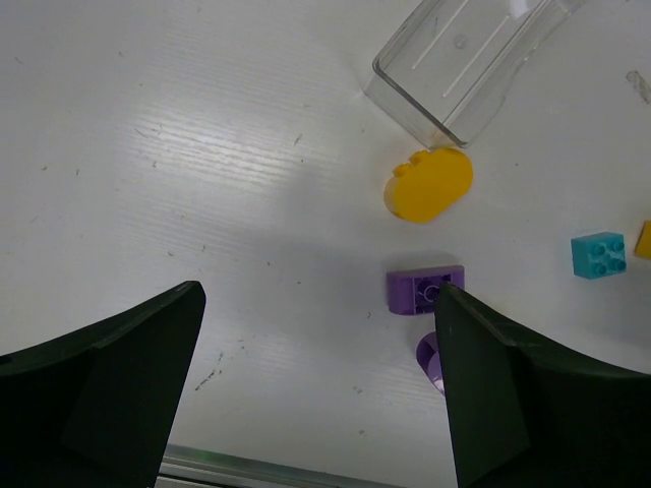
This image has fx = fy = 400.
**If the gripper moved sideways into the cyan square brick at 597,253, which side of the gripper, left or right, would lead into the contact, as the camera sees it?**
right

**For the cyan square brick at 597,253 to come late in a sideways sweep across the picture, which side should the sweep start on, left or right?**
left

